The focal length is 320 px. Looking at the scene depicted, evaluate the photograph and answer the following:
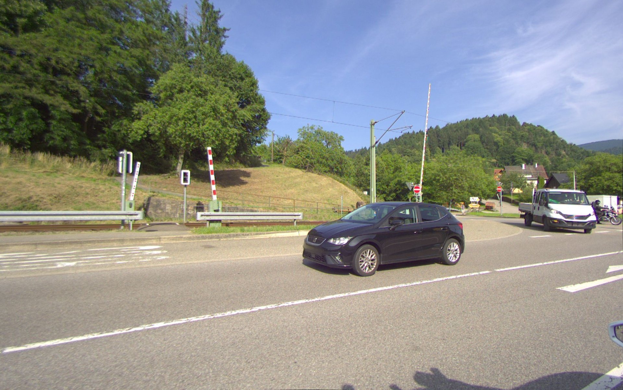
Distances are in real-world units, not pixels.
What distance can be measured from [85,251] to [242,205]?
14451 mm

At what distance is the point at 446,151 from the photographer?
6584 cm

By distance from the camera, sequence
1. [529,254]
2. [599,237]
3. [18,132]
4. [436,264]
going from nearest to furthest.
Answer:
[436,264] < [529,254] < [599,237] < [18,132]

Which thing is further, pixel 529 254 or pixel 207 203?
pixel 207 203

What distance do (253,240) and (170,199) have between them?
1227 cm

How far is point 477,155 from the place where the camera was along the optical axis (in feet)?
213

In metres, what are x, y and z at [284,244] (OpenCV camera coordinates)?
(-0.91, 1.39, 9.87)

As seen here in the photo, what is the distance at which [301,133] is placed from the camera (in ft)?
197

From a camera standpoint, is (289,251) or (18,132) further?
(18,132)

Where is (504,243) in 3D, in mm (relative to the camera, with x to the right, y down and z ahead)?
(6666, 1547, 11198)

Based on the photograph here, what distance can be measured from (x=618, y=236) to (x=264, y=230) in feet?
49.1

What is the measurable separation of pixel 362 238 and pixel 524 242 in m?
8.12

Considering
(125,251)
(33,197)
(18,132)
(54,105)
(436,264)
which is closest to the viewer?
(436,264)

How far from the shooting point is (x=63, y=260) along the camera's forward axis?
701 cm

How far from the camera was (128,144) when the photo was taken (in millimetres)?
28549

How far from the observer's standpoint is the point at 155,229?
12.5 metres

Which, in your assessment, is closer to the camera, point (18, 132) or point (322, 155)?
point (18, 132)

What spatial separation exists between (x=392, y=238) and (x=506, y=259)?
347 cm

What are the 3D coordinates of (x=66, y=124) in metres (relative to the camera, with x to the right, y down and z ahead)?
(-18.03, -5.05, 23.24)

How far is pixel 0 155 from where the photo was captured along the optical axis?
63.3 feet

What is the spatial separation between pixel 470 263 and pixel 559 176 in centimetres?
8933

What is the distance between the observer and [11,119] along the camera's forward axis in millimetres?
21749

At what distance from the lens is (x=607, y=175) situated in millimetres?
63006
